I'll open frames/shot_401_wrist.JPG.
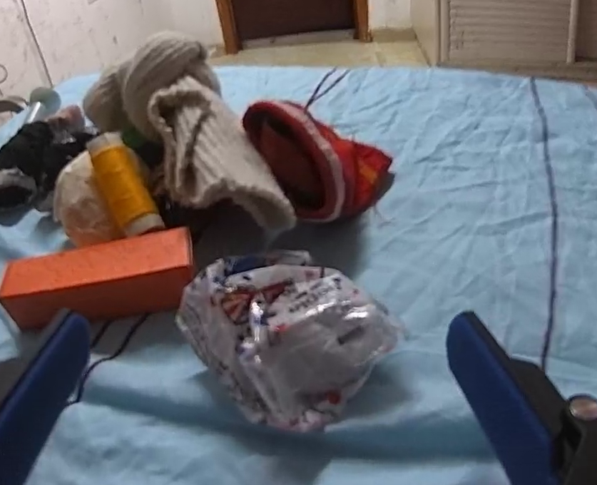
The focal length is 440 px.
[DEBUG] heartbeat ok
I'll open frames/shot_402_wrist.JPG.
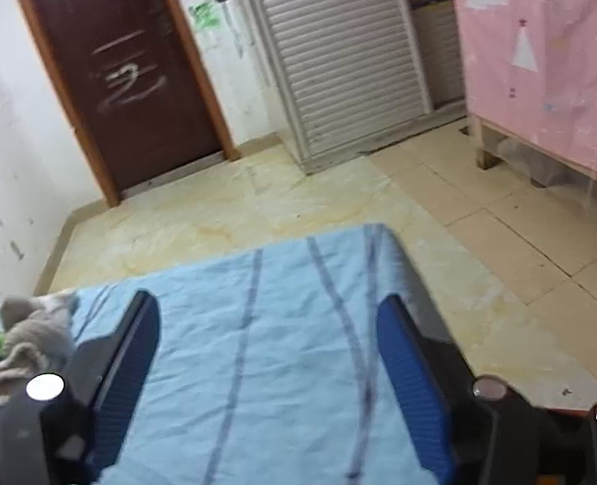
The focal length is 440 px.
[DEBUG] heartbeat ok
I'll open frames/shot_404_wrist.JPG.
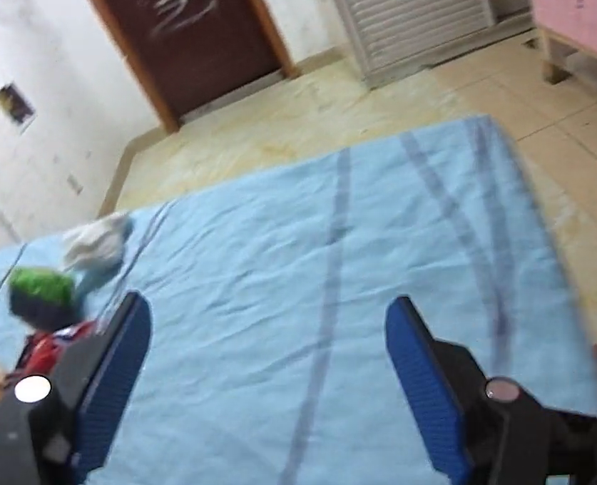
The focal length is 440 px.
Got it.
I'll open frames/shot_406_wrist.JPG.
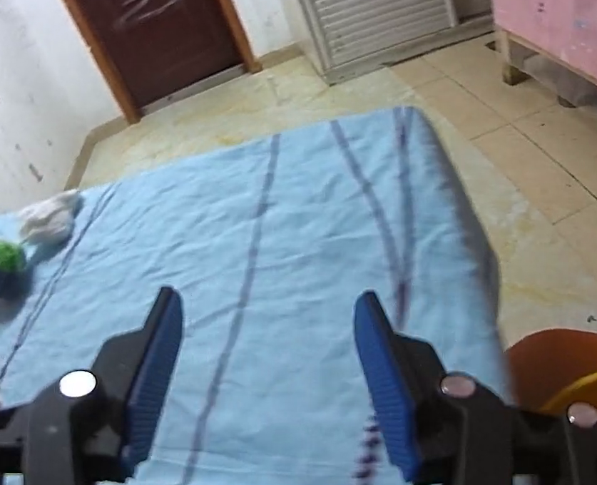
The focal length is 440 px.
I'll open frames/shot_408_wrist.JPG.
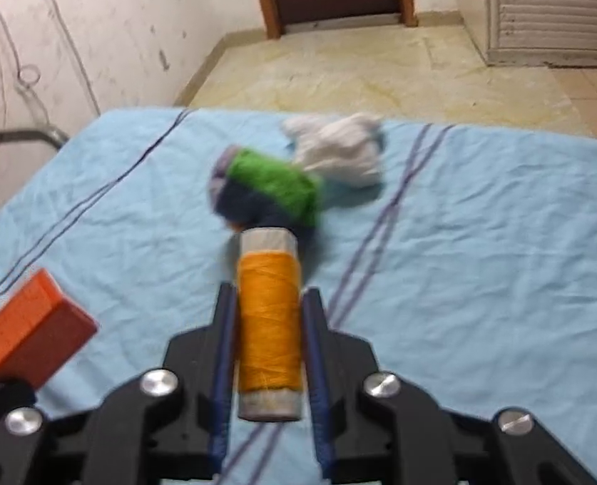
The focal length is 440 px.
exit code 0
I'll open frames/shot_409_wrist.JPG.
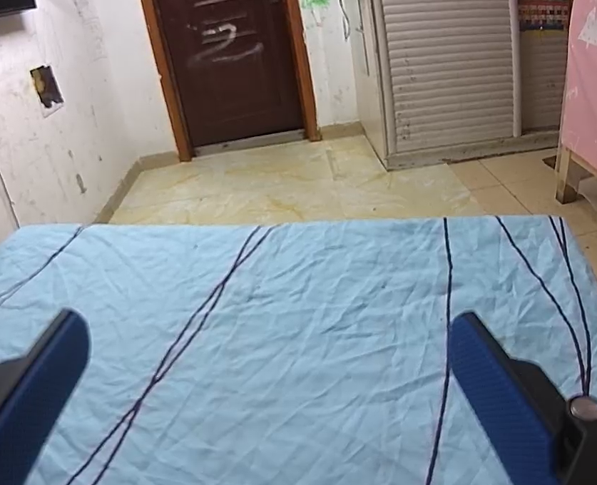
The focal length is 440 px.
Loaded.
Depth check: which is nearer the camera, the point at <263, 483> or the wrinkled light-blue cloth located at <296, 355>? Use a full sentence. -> Between the point at <263, 483> and the wrinkled light-blue cloth located at <296, 355>, the one more in the foreground is the point at <263, 483>.
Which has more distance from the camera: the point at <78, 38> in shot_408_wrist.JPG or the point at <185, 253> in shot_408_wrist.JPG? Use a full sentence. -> For the point at <185, 253> in shot_408_wrist.JPG versus the point at <78, 38> in shot_408_wrist.JPG, the deeper object is the point at <78, 38> in shot_408_wrist.JPG.
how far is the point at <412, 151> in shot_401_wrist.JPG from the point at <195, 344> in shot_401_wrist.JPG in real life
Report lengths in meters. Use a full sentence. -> The estimated distance from the point at <412, 151> in shot_401_wrist.JPG to the point at <195, 344> in shot_401_wrist.JPG is 0.167 metres.
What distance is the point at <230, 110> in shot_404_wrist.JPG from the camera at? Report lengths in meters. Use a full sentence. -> In camera coordinates, the point at <230, 110> in shot_404_wrist.JPG has a depth of 2.544 metres.
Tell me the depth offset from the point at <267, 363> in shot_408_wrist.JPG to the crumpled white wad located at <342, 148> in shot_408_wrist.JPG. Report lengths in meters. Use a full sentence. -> The crumpled white wad located at <342, 148> in shot_408_wrist.JPG sits deeper in the scene than the point at <267, 363> in shot_408_wrist.JPG, by 0.135 metres.
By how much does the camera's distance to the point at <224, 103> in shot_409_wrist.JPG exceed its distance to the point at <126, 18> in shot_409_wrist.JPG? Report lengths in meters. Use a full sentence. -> The depth offset of the point at <224, 103> in shot_409_wrist.JPG relative to the point at <126, 18> in shot_409_wrist.JPG is 0.397 metres.
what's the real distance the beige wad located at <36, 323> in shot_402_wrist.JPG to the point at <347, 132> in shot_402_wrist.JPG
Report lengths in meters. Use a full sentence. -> The beige wad located at <36, 323> in shot_402_wrist.JPG and the point at <347, 132> in shot_402_wrist.JPG sit about 2.030 metres from each other.
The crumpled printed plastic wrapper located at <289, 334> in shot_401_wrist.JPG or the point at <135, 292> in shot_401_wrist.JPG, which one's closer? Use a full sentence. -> Looking at the point at <135, 292> in shot_401_wrist.JPG and the crumpled printed plastic wrapper located at <289, 334> in shot_401_wrist.JPG, what sits nearer the lens is the crumpled printed plastic wrapper located at <289, 334> in shot_401_wrist.JPG.
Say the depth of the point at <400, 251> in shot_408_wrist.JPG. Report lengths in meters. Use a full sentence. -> The z-distance from the camera to the point at <400, 251> in shot_408_wrist.JPG is 0.219 metres.
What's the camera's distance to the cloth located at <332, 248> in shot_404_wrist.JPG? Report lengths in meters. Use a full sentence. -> Seen from the camera, the cloth located at <332, 248> in shot_404_wrist.JPG lies at a depth of 0.251 metres.
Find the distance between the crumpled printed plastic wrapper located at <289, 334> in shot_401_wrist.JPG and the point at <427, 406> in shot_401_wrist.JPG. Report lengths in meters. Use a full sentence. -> Taking depth into account, the crumpled printed plastic wrapper located at <289, 334> in shot_401_wrist.JPG and the point at <427, 406> in shot_401_wrist.JPG are 0.051 metres apart.
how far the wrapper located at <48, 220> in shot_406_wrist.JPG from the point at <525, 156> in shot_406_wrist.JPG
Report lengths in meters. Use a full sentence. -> The distance separating the wrapper located at <48, 220> in shot_406_wrist.JPG and the point at <525, 156> in shot_406_wrist.JPG is roughly 1.401 metres.
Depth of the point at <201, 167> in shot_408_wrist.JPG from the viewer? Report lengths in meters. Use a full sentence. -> The point at <201, 167> in shot_408_wrist.JPG has a depth from the camera of 0.301 metres.
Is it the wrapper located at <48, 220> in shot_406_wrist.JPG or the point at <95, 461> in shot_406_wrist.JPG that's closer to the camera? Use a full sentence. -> Between the wrapper located at <48, 220> in shot_406_wrist.JPG and the point at <95, 461> in shot_406_wrist.JPG, the one more in the foreground is the point at <95, 461> in shot_406_wrist.JPG.
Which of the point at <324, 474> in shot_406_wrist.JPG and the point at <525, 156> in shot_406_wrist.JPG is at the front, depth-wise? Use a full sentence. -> When the point at <324, 474> in shot_406_wrist.JPG and the point at <525, 156> in shot_406_wrist.JPG are compared by distance to the camera, the closer is the point at <324, 474> in shot_406_wrist.JPG.
